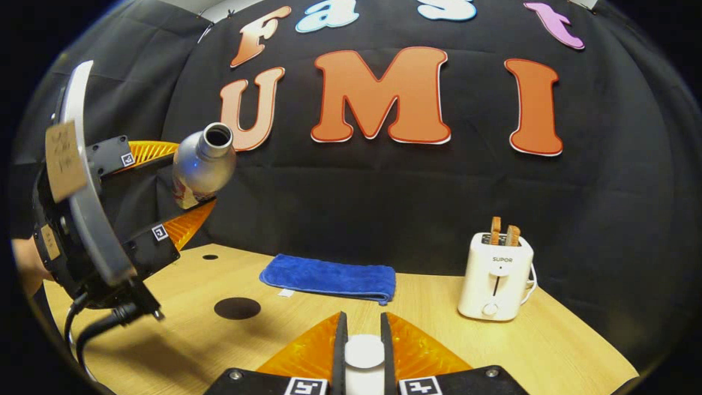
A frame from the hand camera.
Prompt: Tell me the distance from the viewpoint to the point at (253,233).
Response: 76 cm.

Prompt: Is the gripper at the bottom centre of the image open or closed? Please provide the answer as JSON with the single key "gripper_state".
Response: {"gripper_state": "closed"}

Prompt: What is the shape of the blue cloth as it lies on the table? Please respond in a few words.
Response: Roughly rectangular

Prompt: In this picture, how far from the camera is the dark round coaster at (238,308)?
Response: 39 cm.

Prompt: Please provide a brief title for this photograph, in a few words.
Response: Two Grippers at a Wooden Table

